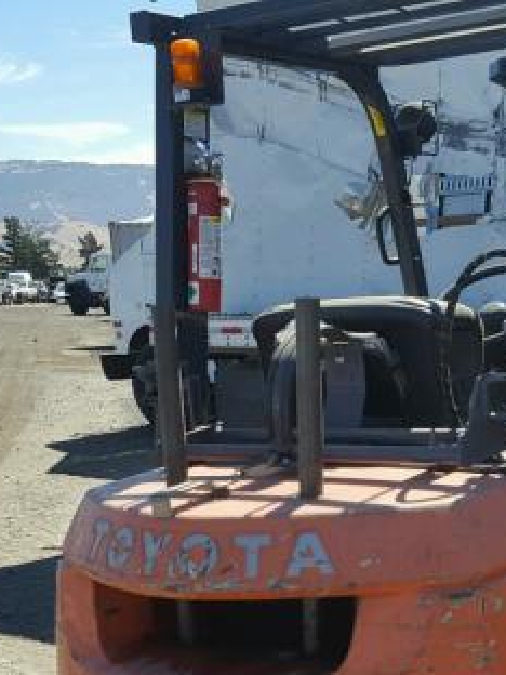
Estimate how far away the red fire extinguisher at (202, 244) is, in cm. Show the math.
Edges: (205, 178), (204, 312)
Actual span ≈ 37.4 cm
Span in the image = √((205 − 204)² + (312 − 178)²) = 134 px
Focal length ≈ 1250 px
Depth = focal length × actual span ÷ span in the image = 1250 × 37.4 ÷ 134 = 348.9 cm
